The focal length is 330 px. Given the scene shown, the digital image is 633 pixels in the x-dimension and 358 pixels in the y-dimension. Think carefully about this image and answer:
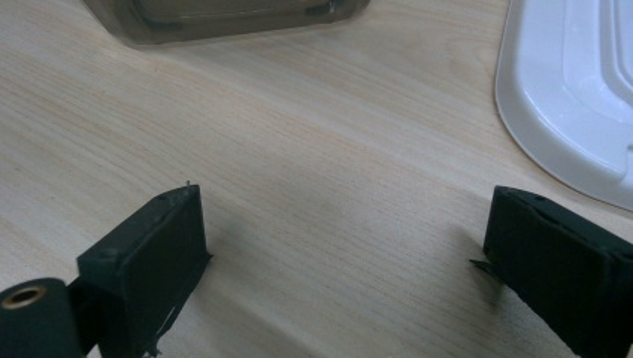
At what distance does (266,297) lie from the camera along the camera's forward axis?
0.094 meters

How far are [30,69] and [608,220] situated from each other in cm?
22.6

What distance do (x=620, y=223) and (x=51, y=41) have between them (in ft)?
0.766

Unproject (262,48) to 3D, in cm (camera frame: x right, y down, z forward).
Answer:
(-2.3, -5.8, 14.2)

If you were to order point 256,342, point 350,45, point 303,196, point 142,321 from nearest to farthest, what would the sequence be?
point 142,321 < point 256,342 < point 303,196 < point 350,45

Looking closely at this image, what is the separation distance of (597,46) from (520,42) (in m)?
0.036

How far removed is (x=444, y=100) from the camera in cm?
12.8

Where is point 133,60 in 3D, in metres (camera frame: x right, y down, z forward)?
(-0.078, -0.051, 0.138)

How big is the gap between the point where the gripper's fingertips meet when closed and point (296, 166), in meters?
0.020

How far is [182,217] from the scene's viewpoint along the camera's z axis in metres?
0.074

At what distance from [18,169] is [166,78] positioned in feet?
0.201

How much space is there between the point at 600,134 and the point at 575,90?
2.3 cm

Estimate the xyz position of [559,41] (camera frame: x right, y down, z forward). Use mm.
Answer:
(95, -54, 125)

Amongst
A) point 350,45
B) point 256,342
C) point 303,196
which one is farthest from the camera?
point 350,45

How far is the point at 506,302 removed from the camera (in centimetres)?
9.4

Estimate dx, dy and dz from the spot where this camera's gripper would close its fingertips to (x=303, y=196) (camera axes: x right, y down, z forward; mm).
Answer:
(-13, -3, -3)

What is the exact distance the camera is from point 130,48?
142 mm

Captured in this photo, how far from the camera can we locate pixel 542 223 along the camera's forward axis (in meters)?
0.070

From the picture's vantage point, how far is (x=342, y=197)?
0.109m

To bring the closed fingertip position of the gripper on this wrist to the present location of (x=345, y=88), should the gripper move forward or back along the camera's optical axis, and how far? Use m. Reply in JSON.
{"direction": "forward", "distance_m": 0.019}

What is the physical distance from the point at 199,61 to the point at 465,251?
0.127m

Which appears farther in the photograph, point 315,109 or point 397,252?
point 315,109

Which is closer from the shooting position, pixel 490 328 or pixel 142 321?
pixel 142 321

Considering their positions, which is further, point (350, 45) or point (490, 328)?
point (350, 45)

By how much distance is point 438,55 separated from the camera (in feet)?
0.460

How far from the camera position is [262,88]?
131 millimetres

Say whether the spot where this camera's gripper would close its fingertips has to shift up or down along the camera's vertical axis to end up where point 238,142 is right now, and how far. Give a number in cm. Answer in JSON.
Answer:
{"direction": "up", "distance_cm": 2.2}
